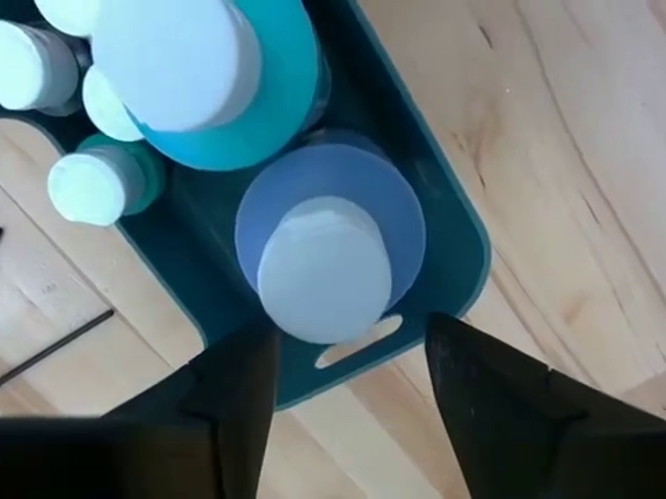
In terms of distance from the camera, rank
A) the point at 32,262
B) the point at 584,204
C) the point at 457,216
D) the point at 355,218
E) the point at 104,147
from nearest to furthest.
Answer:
the point at 355,218, the point at 104,147, the point at 457,216, the point at 584,204, the point at 32,262

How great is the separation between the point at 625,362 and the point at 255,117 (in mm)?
279

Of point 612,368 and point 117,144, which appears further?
point 612,368

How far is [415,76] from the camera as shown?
230mm

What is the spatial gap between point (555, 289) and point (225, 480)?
0.807ft

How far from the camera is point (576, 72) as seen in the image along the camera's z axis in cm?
22.6

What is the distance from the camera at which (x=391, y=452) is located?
1.004 feet

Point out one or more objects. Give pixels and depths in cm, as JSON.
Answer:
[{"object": "blue bottle", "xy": [326, 264], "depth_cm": 8.8}]

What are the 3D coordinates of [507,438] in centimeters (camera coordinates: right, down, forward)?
(2.7, 3.0, 7.2)

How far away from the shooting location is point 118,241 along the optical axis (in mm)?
266

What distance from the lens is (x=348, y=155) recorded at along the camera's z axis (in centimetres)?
11.4

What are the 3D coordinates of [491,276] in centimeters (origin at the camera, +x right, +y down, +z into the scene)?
(9.1, 1.6, 26.3)

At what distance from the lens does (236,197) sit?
252mm

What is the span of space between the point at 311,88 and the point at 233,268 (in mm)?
178

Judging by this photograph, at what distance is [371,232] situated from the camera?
0.292ft

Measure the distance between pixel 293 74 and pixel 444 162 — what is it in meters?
0.08

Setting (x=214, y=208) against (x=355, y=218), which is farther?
(x=214, y=208)

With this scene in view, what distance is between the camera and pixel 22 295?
0.28 metres
